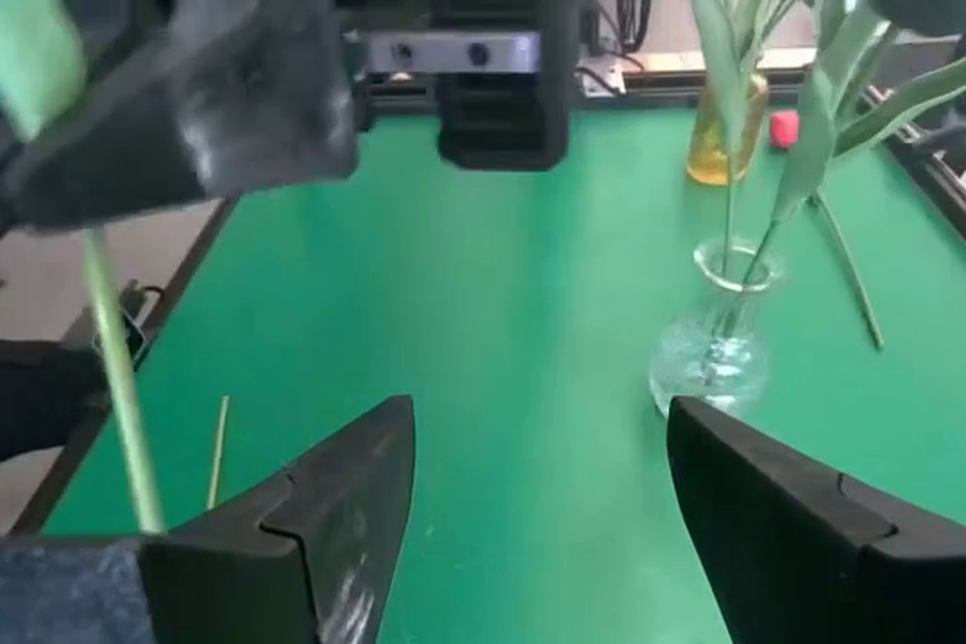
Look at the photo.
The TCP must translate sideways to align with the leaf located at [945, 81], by 14.0 cm right.
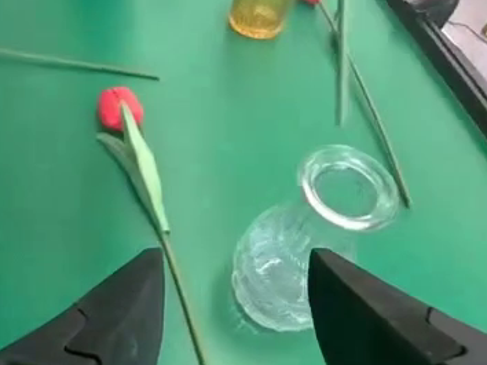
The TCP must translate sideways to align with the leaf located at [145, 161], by 5.0 cm left.
